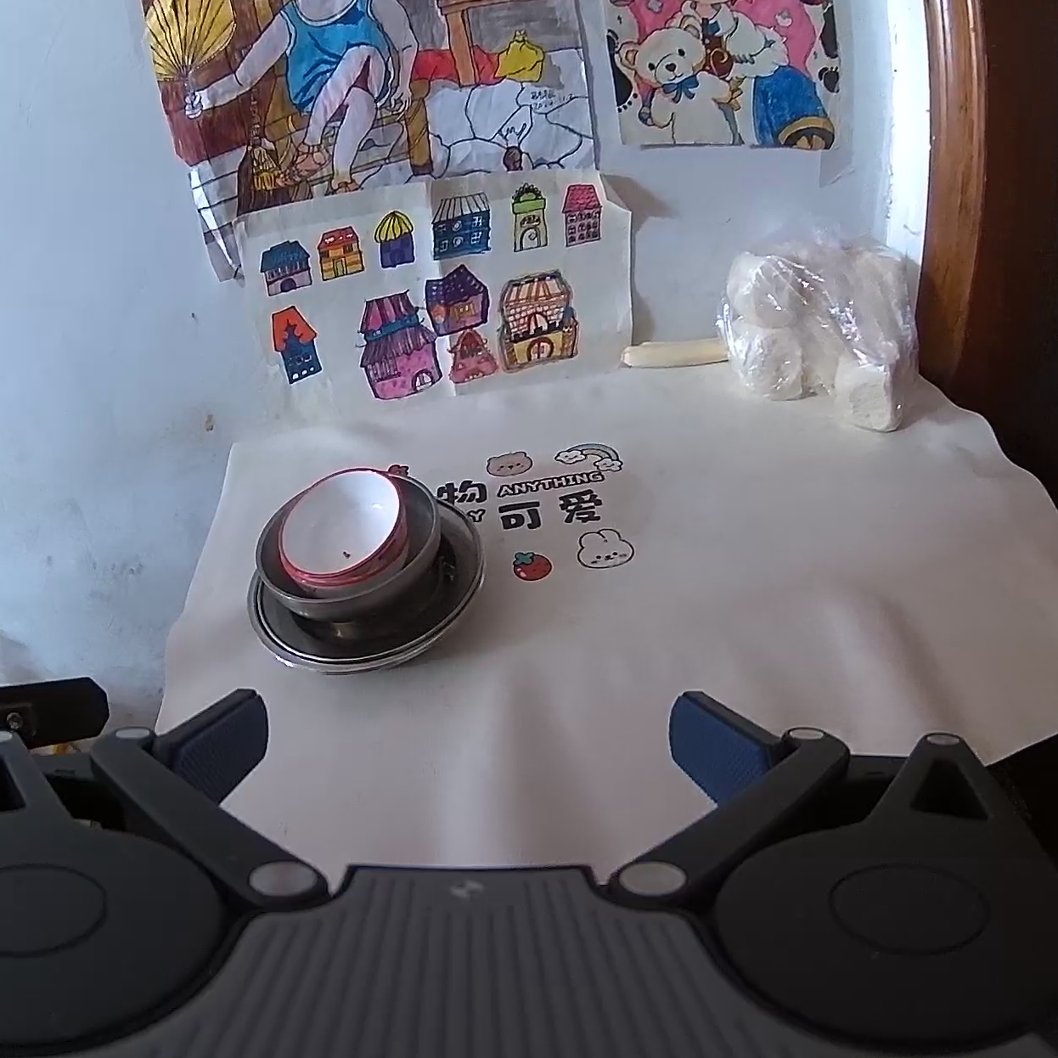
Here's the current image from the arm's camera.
### In the robot's view, is the white bowl located at (340, 519) narrower than 200 millimeters?
A) No B) Yes
B)

### To sit in the horizontal centre of the image, should the white bowl located at (340, 519) move right or left?
A) left B) right
B)

